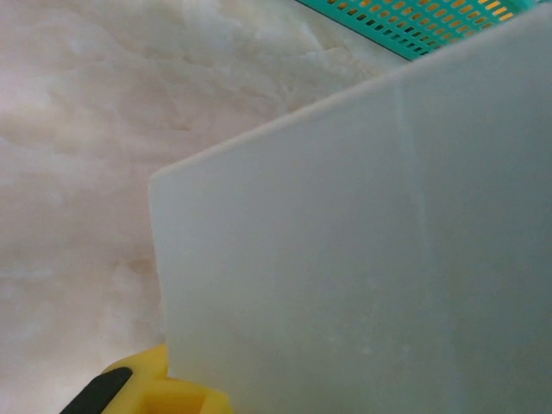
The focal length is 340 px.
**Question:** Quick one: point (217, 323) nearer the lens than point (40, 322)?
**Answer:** yes

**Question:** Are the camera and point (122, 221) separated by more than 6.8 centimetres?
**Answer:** yes

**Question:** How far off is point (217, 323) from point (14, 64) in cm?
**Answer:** 15.5 centimetres

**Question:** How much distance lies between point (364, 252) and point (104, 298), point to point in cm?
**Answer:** 12.8 centimetres

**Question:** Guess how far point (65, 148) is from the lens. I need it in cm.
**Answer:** 14.8 centimetres

